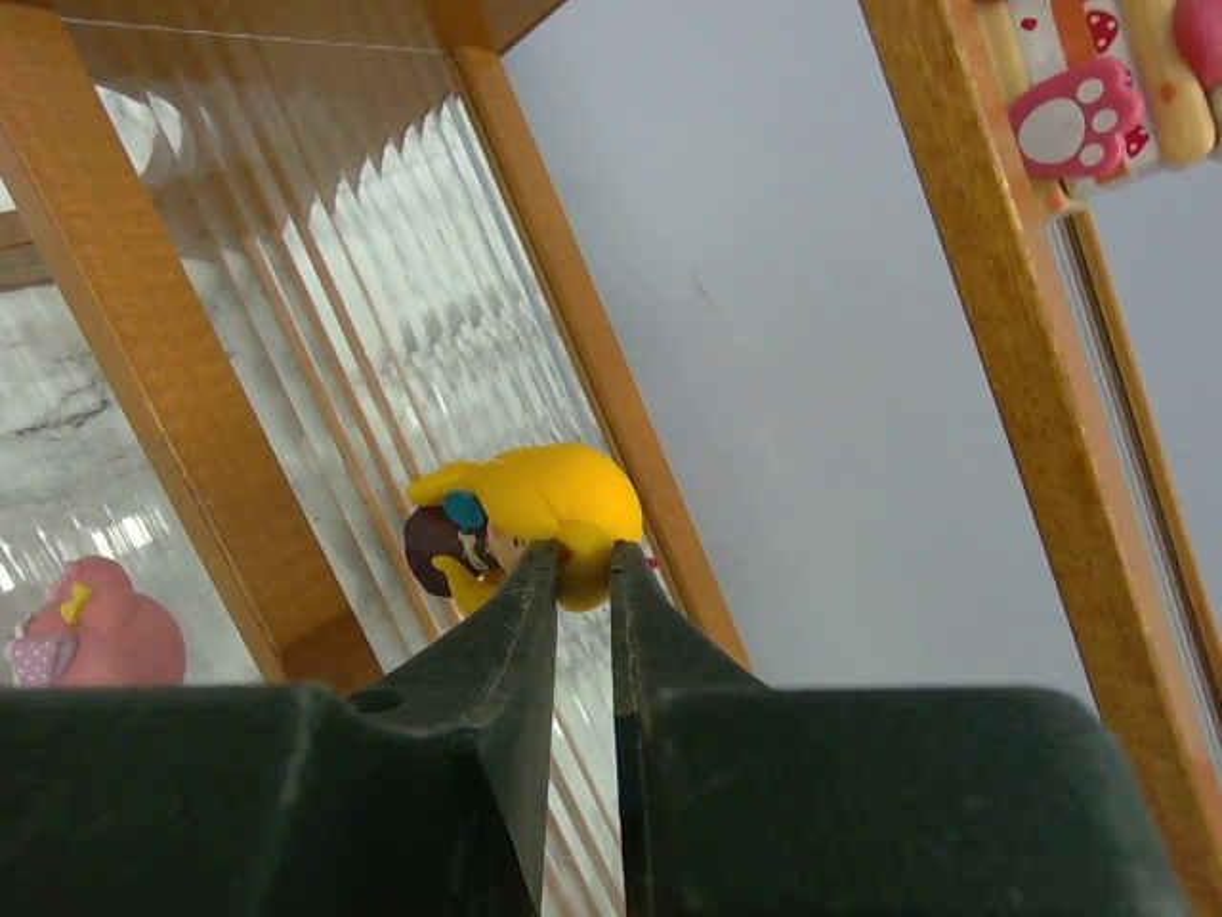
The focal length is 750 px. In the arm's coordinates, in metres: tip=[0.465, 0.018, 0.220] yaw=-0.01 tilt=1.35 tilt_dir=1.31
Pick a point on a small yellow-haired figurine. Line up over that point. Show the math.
Small yellow-haired figurine: pixel (566, 495)
Where the gripper would land: (585, 561)
Offset right in the picture ≈ -0.006 m
Offset up in the picture ≈ 0.012 m
Picture right, in the arm's axes = (cos(yaw), sin(yaw)) = (cos(-0.01), sin(-0.01)) = (1.000, -0.010)
Picture up, in the arm's axes = (-sin(yaw), cos(yaw)) = (0.010, 1.000)
Move = offset right * picture right + offset up * picture up = -0.006 * (1.000, -0.010) + 0.012 * (0.010, 1.000) = (-0.006, 0.012) m
Target = tip + move = (0.465, 0.018) + (-0.006, 0.012) = (0.459, 0.030) m
Distance to move = sqrt((-0.006)^2 + 0.012^2) = 0.013 m
Already lined up (within 0.02 m)? 0.013 < 0.02, so yes
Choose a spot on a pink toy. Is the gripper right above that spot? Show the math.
Pink toy: pixel (100, 635)
Where the gripper would land: (585, 561)
Offset right in the picture ≈ -0.052 m
Offset up in the picture ≈ -0.007 m
Picture right, in the arm's axes = (cos(yaw), sin(yaw)) = (cos(-0.01), sin(-0.01)) = (1.000, -0.010)
Picture up, in the arm's axes = (-sin(yaw), cos(yaw)) = (0.010, 1.000)
Move = offset right * picture right + offset up * picture up = -0.052 * (1.000, -0.010) + (-0.007) * (0.010, 1.000) = (-0.052, -0.006) m
Target = tip + move = (0.465, 0.018) + (-0.052, -0.006) = (0.413, 0.012) m
Distance to move = sqrt((-0.052)^2 + (-0.006)^2) = 0.052 m
Lined up (within 0.02 m)? 0.052 >= 0.02, so no
